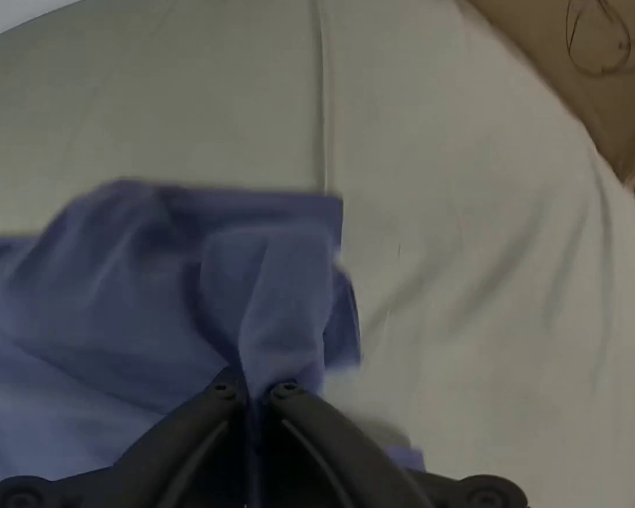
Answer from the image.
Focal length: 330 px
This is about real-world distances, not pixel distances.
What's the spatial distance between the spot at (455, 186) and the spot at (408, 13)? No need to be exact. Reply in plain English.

~309 mm

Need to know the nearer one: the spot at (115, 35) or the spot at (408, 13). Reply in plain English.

Closer: the spot at (115, 35)

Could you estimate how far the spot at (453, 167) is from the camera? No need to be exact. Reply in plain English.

Depth: 238 mm.

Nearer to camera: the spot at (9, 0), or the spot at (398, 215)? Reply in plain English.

I'd say the spot at (398, 215).

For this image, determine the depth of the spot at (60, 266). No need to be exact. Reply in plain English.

Somewhere near 163 mm.

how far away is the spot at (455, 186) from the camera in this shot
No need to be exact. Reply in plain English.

The spot at (455, 186) sits about 230 mm away.

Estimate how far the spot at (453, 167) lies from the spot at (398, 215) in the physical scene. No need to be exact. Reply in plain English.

It's about 71 mm.

